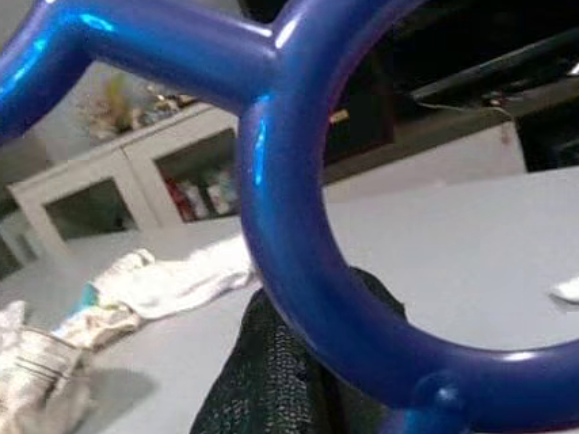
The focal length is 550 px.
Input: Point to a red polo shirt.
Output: Not in the image
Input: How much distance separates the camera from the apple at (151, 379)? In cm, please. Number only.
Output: Not found
